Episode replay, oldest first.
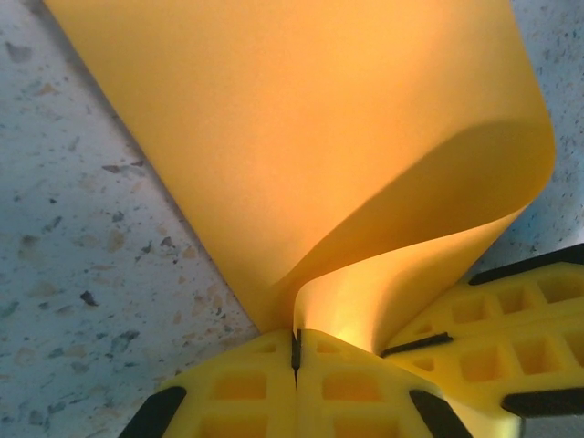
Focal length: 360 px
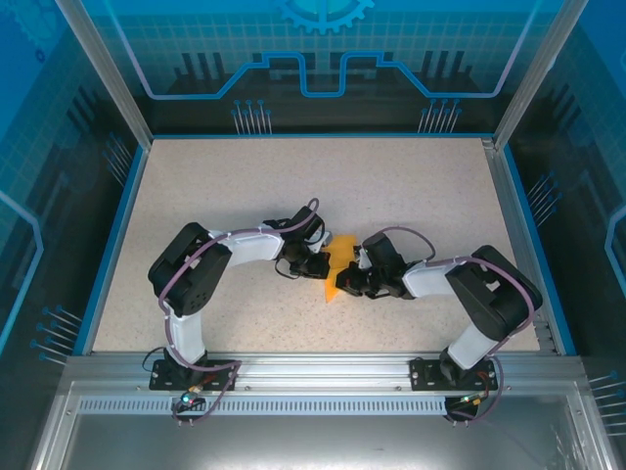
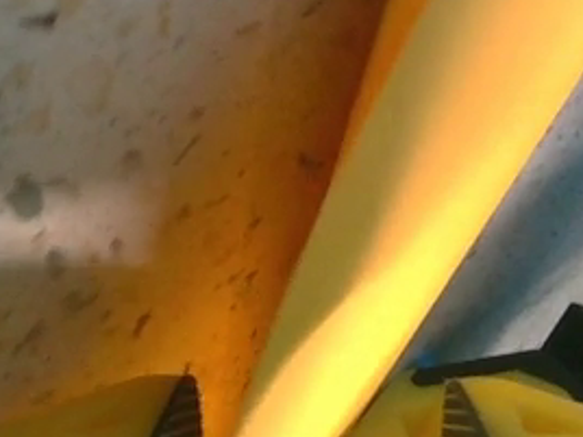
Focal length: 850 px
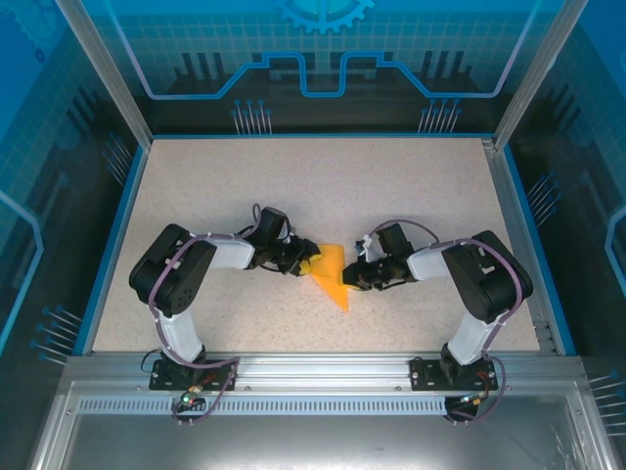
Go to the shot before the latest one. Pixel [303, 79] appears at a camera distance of 88 mm.
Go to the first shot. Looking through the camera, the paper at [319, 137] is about 81 mm away.
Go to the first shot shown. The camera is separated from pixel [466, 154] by 104 mm.
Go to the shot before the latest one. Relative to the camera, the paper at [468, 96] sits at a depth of 97 mm.
